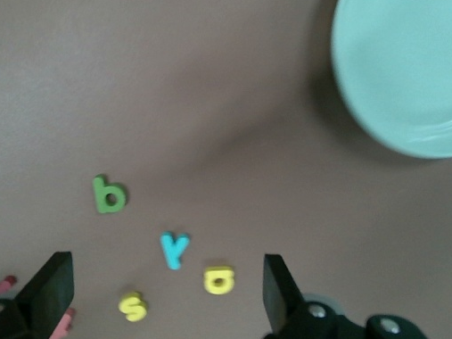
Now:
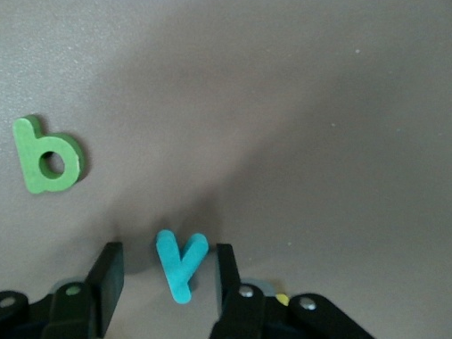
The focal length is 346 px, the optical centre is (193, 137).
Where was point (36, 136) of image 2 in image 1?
[104, 186]
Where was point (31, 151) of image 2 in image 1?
[101, 193]
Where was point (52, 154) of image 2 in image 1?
[111, 194]
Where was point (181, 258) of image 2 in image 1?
[174, 245]
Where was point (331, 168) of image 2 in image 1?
[250, 200]
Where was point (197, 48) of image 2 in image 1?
[182, 144]
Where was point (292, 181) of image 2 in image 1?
[230, 207]
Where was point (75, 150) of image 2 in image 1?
[122, 192]
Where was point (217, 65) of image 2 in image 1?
[192, 151]
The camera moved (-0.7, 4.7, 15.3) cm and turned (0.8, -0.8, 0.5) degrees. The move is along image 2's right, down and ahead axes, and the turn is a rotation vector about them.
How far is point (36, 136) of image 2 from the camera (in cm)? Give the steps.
Match in image 1: (104, 186)
Lens distortion: small
Without the rotation = (104, 186) rotated by (-0.8, 0.8, -0.5) degrees = (109, 192)
Parallax in x = 109 - 36 = 73 px
Pixels from centre = 109 - 193 = -84 px
Depth = (focal length * move right - pixels from centre * move ahead) / parallax = (346 * (-0.7) - (-84) * 15.3) / 73 = (-242.2 - (-1285.2)) / 73 = 1043 / 73 = 14.3 cm
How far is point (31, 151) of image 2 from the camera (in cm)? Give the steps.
Match in image 1: (101, 193)
Lens distortion: small
Without the rotation = (101, 193) rotated by (-0.8, 0.8, -0.5) degrees = (106, 199)
Parallax in x = 106 - 31 = 75 px
Pixels from centre = 106 - 193 = -87 px
Depth = (focal length * move right - pixels from centre * move ahead) / parallax = (346 * (-0.7) - (-87) * 15.3) / 75 = (-242.2 - (-1331.1)) / 75 = 1088.9 / 75 = 14.5 cm
